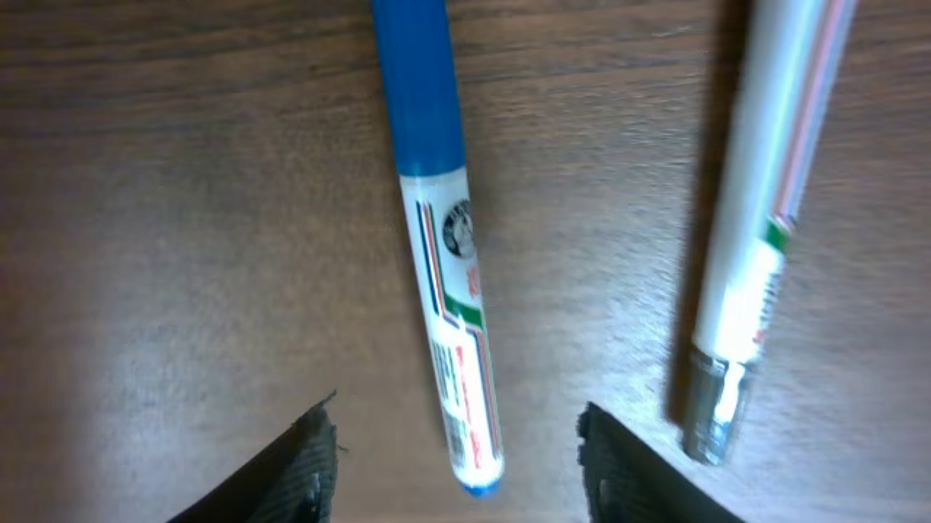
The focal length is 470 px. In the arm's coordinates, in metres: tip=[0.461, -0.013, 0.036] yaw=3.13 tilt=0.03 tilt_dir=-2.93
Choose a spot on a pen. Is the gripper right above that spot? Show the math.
Pen: pixel (800, 28)
Spot straight below the gripper: (458, 355)
Offset right in the image ~ 0.064 m
Offset up in the image ~ 0.075 m
Image right, in the arm's axes = (cos(yaw), sin(yaw)) = (cos(3.13), sin(3.13)) = (-1.000, 0.012)
Image up, in the arm's axes = (-sin(yaw), cos(yaw)) = (-0.012, -1.000)
Move = offset right * image right + offset up * image up = 0.064 * (-1.000, 0.012) + 0.075 * (-0.012, -1.000) = (-0.065, -0.074) m
Target = tip + move = (0.461, -0.013) + (-0.065, -0.074) = (0.396, -0.087) m
Length of the move = sqrt((-0.065)**2 + (-0.074)**2) = 0.098 m
Lined up (within 0.02 m)? 0.098 >= 0.02, so no
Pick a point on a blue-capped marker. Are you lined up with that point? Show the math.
Blue-capped marker: pixel (412, 23)
Spot straight below the gripper: (458, 355)
Offset right in the image ~ -0.009 m
Offset up in the image ~ 0.075 m
Image right, in the arm's axes = (cos(yaw), sin(yaw)) = (cos(3.13), sin(3.13)) = (-1.000, 0.012)
Image up, in the arm's axes = (-sin(yaw), cos(yaw)) = (-0.012, -1.000)
Move = offset right * image right + offset up * image up = -0.009 * (-1.000, 0.012) + 0.075 * (-0.012, -1.000) = (0.008, -0.075) m
Target = tip + move = (0.461, -0.013) + (0.008, -0.075) = (0.469, -0.088) m
Length of the move = sqrt(0.008**2 + (-0.075)**2) = 0.075 m
Lined up (within 0.02 m)? 0.075 >= 0.02, so no
